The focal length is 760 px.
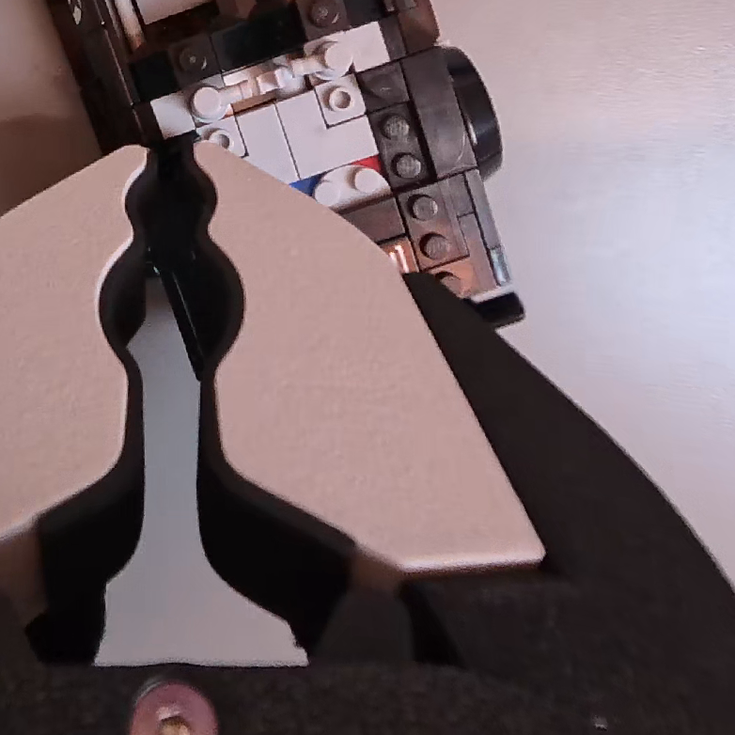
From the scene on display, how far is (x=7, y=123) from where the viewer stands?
0.153 m

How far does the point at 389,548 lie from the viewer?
72mm

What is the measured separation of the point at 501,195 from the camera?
0.593 feet

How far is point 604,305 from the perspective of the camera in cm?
19.5

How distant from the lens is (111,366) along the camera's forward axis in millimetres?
80
